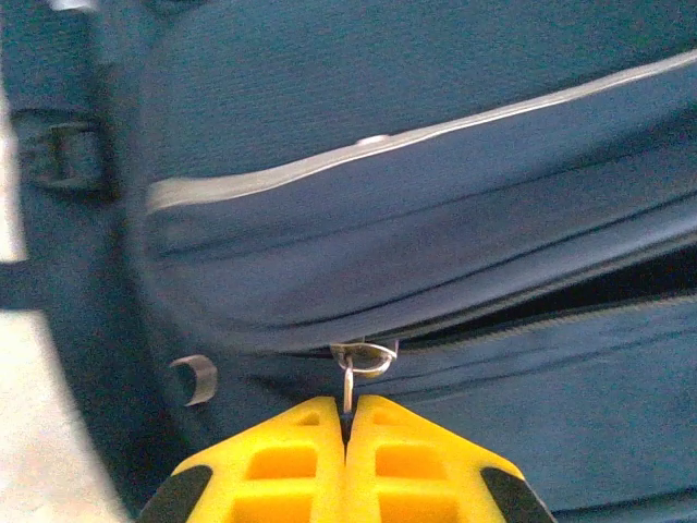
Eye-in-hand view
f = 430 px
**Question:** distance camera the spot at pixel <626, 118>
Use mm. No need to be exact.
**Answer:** 114 mm

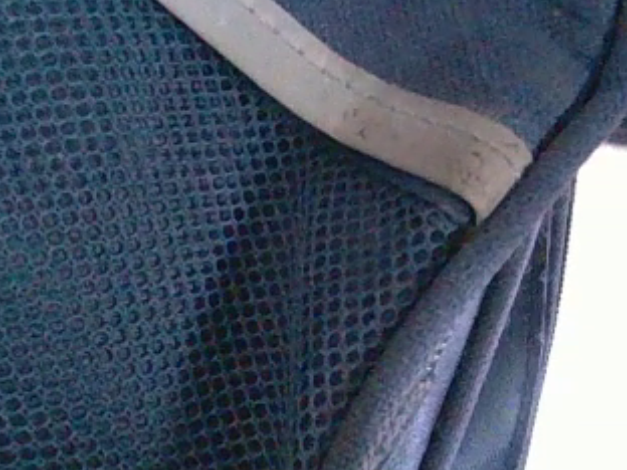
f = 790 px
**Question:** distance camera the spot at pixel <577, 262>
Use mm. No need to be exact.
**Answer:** 259 mm

